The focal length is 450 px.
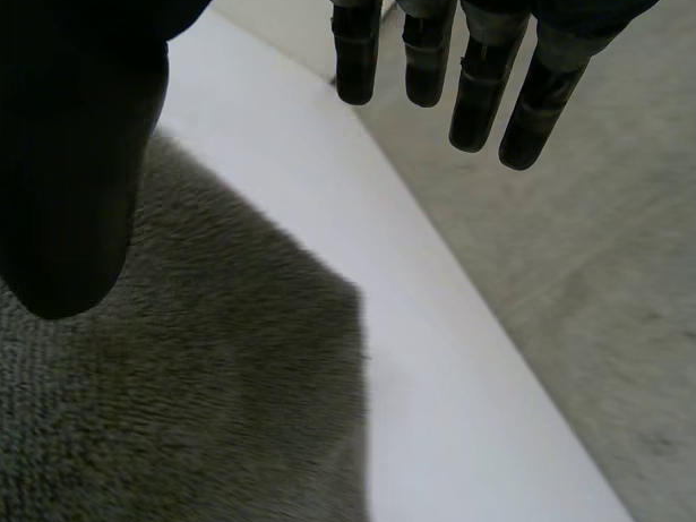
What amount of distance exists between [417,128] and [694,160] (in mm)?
385

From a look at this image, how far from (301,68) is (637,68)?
516mm

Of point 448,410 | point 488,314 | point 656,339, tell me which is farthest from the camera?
point 488,314

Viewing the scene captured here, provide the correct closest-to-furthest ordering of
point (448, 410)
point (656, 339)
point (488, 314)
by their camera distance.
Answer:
point (448, 410) < point (656, 339) < point (488, 314)

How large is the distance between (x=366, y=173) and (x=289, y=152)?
0.161 metres

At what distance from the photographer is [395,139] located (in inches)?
30.70

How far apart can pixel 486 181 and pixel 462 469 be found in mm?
427

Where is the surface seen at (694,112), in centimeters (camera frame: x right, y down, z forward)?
(39.1, -16.8, 50.7)

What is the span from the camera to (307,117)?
2.167 ft

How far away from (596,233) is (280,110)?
44.0cm

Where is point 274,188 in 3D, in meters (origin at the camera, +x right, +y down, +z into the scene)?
(-0.077, -0.076, 0.466)

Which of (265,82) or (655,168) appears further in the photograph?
(265,82)

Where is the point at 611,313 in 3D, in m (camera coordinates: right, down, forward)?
(0.314, 0.062, 0.534)

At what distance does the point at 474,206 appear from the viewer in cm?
66.7

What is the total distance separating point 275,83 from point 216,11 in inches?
6.03

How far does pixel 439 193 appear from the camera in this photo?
2.321 ft

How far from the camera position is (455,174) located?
69.4 centimetres

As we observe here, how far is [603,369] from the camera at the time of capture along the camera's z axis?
1.743 ft

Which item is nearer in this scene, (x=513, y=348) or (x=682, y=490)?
(x=682, y=490)

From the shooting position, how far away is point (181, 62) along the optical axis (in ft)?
1.643

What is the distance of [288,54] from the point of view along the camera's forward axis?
789 millimetres

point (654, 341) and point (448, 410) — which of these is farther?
point (654, 341)

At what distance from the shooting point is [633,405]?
0.508 meters
